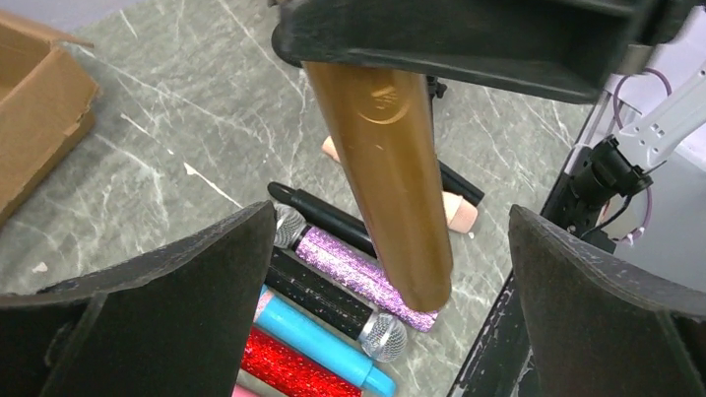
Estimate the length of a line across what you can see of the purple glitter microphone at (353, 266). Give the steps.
Physical span ≈ 3.9 cm
Opposite edges: (341, 284), (361, 255)
Span in pixels = √((361 - 341)² + (284 - 255)²) = 35 px
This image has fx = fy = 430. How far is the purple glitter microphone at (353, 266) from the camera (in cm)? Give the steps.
Distance = focal length · physical span / span in pixels = 430 · 3.9 / 35 = 47.9 cm
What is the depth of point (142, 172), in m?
0.52
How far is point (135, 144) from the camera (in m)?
0.54
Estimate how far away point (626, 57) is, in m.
0.11
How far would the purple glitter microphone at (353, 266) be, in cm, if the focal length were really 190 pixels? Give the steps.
Distance = focal length · physical span / span in pixels = 190 · 3.9 / 35 = 21.2 cm
